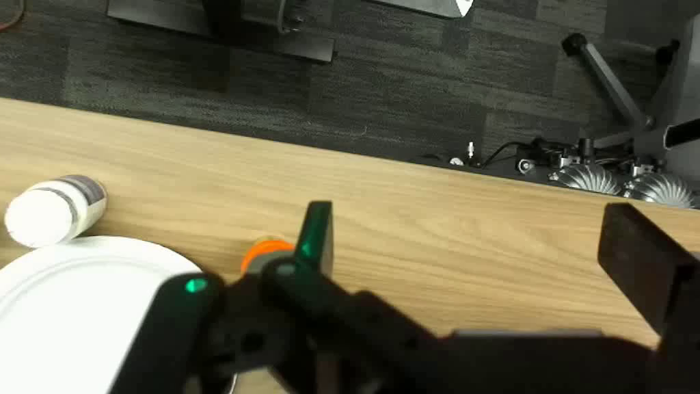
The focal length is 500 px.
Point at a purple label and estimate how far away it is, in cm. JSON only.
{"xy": [89, 191], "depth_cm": 38.1}
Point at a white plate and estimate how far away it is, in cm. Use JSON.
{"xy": [72, 319], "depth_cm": 42.2}
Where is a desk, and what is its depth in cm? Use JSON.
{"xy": [454, 230], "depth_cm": 50.7}
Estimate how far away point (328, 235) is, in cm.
13.7
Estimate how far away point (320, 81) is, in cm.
152.2
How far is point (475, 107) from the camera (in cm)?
165.3
